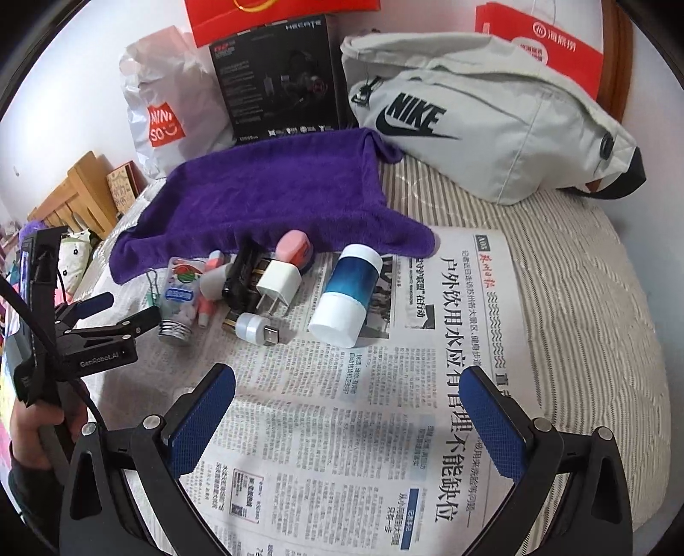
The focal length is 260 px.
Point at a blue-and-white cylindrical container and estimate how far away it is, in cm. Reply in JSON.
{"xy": [338, 319], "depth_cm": 17.5}
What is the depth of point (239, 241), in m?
0.244
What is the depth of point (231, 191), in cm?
33.0
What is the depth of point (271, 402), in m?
0.162
